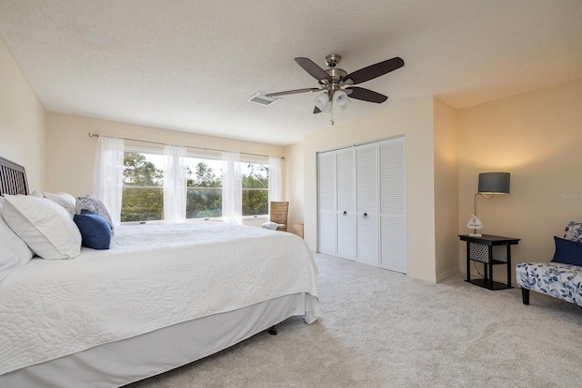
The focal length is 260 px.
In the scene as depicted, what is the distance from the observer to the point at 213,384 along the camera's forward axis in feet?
5.34

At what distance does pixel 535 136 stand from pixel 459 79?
1342 millimetres

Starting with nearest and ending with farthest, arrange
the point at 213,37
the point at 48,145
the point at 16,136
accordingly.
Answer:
the point at 213,37, the point at 16,136, the point at 48,145

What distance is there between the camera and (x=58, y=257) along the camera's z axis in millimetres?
1479

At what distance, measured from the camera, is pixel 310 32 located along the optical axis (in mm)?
2178

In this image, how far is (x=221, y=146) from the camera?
5837 mm

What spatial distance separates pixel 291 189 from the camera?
6.69 metres

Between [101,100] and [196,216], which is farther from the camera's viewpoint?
[196,216]

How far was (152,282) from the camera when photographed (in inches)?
63.9

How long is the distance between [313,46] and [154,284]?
7.49 ft

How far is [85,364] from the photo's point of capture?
1.43m

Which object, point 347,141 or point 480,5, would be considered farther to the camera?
point 347,141

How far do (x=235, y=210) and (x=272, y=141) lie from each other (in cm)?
185

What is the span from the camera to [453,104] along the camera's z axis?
3.83 m

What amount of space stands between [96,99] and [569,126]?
6.04m

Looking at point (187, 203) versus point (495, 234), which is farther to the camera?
point (187, 203)

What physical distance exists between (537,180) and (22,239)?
4985mm

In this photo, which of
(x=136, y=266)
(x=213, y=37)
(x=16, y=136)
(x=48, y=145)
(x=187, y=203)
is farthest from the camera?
(x=187, y=203)

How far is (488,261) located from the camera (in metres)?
3.30

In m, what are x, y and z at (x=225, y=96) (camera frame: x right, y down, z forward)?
(-0.88, -1.30, 3.52)

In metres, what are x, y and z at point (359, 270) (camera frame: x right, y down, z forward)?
(1.08, 1.19, 4.09)

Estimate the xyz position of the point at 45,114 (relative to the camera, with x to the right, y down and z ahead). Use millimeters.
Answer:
(-3832, -1235, 4152)

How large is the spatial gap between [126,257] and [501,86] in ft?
14.1
